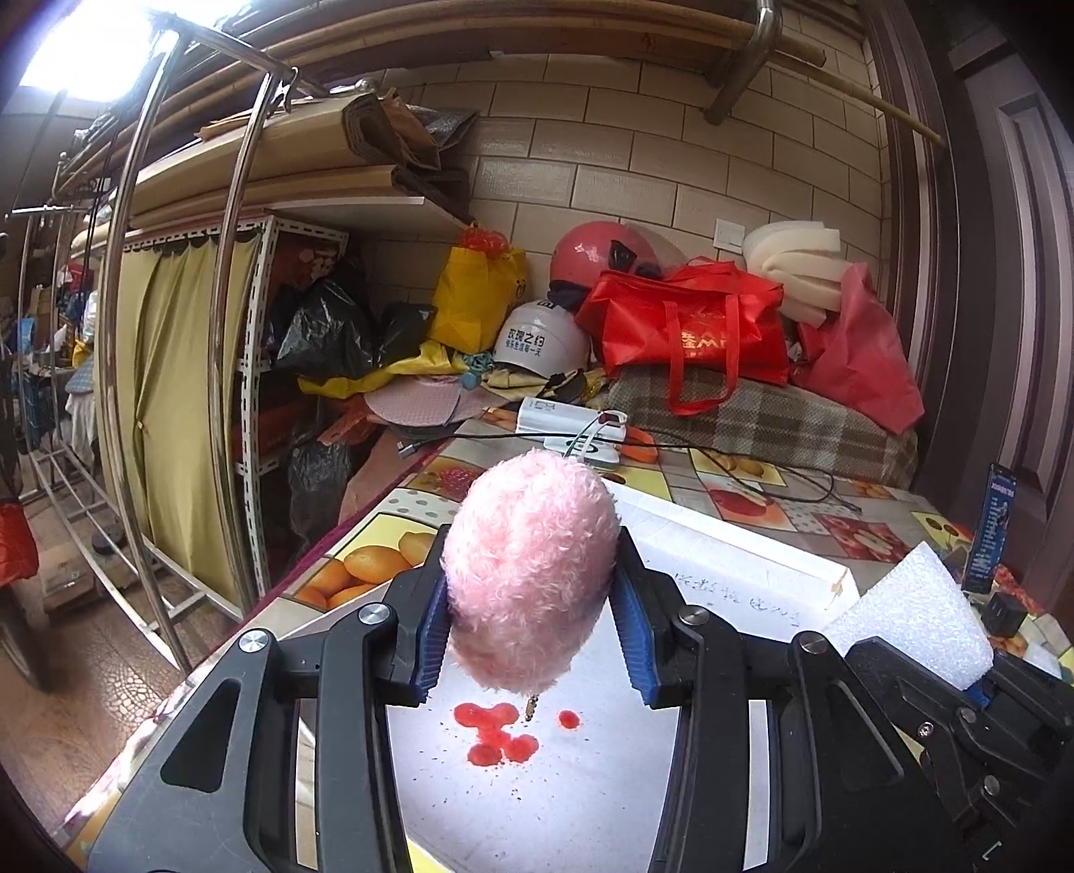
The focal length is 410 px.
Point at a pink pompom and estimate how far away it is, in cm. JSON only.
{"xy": [535, 532], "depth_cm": 8.5}
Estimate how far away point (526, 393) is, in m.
0.82
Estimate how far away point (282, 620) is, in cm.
18.5
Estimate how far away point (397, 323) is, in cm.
85.5
